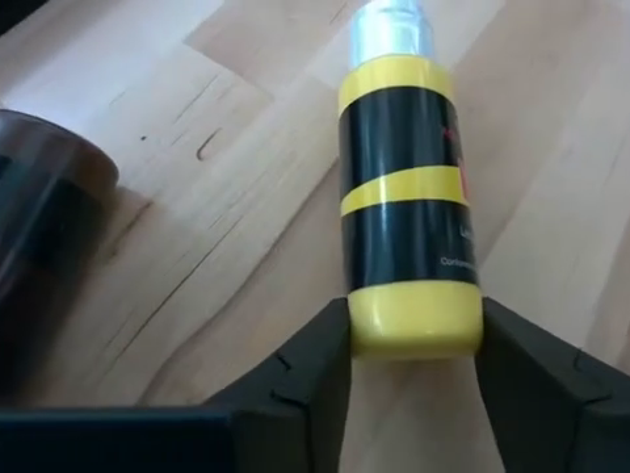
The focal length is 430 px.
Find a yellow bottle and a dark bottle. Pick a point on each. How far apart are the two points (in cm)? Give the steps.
Yellow bottle: pixel (408, 197), depth ≈ 9.6 cm
Dark bottle: pixel (17, 209), depth ≈ 9.7 cm
Gap across the image ≈ 9.0 cm
Depth gap = 9.7 − 9.6 = 0.1 cm
Distance = √(gap across the image² + depth gap²) = √(9.0² + 0.1²) = 9.0 cm
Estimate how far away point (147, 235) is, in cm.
12.5
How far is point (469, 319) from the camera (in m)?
0.090
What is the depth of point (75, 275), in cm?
11.8
